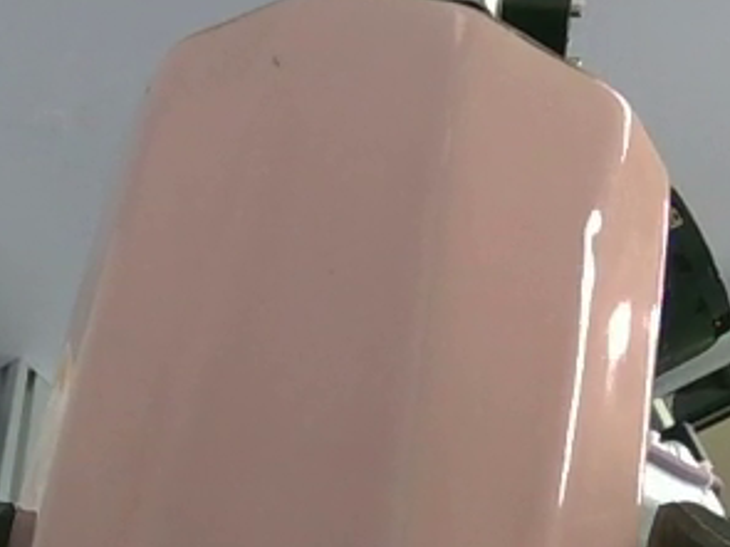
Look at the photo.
**Question:** Tell me the distance from the viewpoint to the surface at x=449, y=446. Tell me briefly.
**Answer:** Depth: 11.0 cm.

**Question:** Tell me the distance from the viewpoint to the surface at x=478, y=285. Tell me briefly.
**Answer:** Depth: 11.8 cm.

**Question:** Tell me the distance from the viewpoint to the surface at x=567, y=275. Tell me briefly.
**Answer:** Depth: 12.4 cm.

**Question:** Tell me the distance from the viewpoint to the surface at x=657, y=204. Tell me briefly.
**Answer:** Depth: 14.2 cm.

